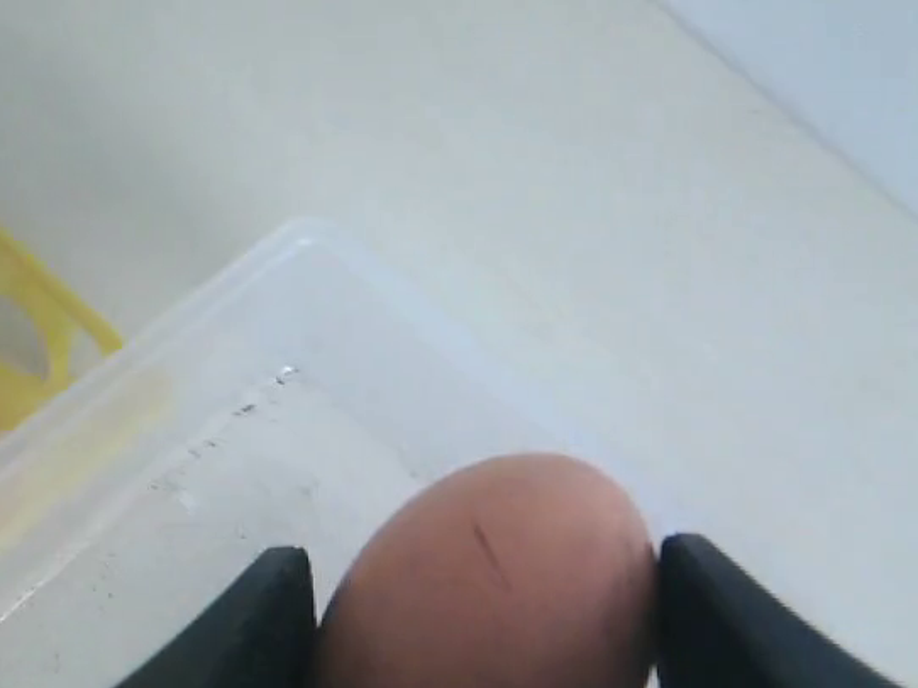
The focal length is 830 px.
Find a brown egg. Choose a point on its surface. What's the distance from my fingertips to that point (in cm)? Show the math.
Where the fingertips would meet: at (482, 605), depth ≈ 12.0 cm
Brown egg: at (483, 665), depth ≈ 8.7 cm
Ahead = object depth − fingertip depth = 8.7 − 12.0 = -3.3 cm
Right of the fingertips ≈ 0.0 cm
Down from the fingertips ≈ -0.3 cm
Total distance = √(ahead² + right² + down²) = √((-3.3)² + 0.0² + (-0.3)²) = 3.3 cm
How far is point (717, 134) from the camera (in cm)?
32.2
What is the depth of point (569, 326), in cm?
26.7
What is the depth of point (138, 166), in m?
0.249
